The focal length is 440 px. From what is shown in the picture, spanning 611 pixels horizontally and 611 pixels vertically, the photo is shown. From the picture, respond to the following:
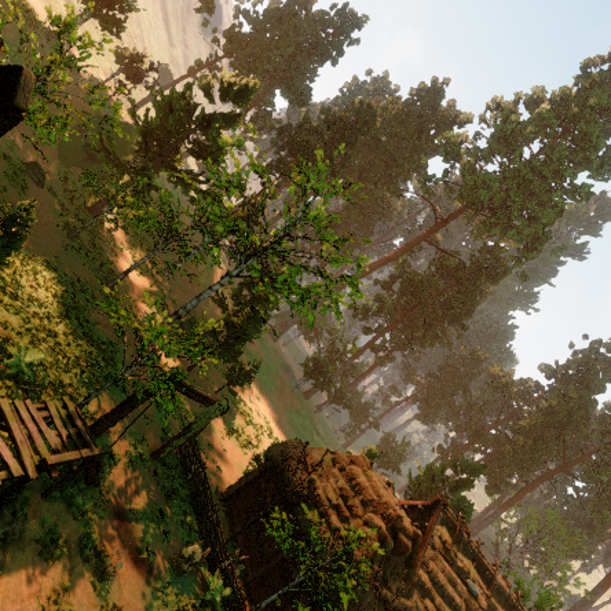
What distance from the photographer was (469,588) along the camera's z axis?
2415cm

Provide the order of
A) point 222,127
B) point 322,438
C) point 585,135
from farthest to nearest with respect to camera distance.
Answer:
point 585,135 → point 322,438 → point 222,127

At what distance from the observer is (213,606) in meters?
15.3

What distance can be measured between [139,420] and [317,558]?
8.70 meters

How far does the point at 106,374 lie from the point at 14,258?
19.9 ft

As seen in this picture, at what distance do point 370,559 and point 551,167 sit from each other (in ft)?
159

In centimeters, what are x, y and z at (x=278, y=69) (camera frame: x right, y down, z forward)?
(-349, -2994, 5378)

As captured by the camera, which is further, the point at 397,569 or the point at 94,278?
the point at 94,278

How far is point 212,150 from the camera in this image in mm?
28269

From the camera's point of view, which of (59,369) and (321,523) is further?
(321,523)

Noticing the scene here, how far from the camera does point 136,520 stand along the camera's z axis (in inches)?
571

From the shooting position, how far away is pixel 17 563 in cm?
942

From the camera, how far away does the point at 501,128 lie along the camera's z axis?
49439mm

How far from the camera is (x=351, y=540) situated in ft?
57.8

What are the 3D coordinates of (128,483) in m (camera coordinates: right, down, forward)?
(-6.16, 6.12, 15.28)

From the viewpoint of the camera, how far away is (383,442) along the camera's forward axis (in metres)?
62.5

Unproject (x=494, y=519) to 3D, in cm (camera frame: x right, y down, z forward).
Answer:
(2387, 2702, 5967)

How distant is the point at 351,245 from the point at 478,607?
4703 centimetres

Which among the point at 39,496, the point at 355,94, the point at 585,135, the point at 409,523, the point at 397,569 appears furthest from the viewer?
the point at 355,94

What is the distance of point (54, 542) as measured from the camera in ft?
35.1

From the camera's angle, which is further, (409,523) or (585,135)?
(585,135)

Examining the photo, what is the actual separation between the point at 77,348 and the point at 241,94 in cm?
1917

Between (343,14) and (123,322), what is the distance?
54.6 m
